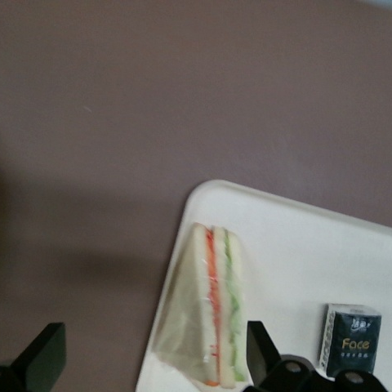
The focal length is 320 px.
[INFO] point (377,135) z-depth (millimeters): 358
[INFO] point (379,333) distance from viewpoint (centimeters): 36.7
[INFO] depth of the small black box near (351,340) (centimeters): 33.7
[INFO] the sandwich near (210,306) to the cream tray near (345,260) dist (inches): 7.1
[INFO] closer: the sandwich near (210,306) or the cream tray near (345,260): sandwich
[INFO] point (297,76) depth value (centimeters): 34.6
